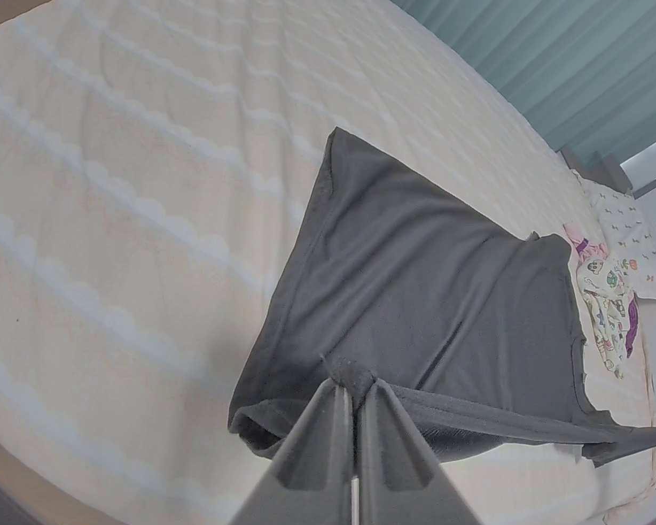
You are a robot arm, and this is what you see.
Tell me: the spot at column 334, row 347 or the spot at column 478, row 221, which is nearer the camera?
the spot at column 334, row 347

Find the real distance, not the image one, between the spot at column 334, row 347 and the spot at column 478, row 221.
about 31cm

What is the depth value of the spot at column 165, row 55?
about 25cm

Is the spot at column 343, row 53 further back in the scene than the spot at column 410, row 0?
no

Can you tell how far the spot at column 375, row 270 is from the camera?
about 25cm

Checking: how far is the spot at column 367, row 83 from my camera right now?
about 40cm

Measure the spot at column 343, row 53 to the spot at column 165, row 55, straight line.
about 30cm

